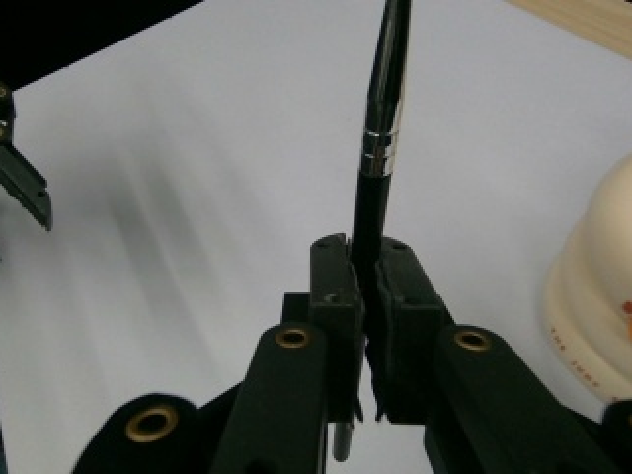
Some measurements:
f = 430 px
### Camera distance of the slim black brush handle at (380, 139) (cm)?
Approx. 8.1cm

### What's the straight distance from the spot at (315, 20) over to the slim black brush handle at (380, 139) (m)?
Approx. 0.404m

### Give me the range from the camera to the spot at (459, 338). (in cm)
Approx. 7.1cm

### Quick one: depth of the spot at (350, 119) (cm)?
Approx. 34.5cm

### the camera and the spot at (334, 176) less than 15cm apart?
No

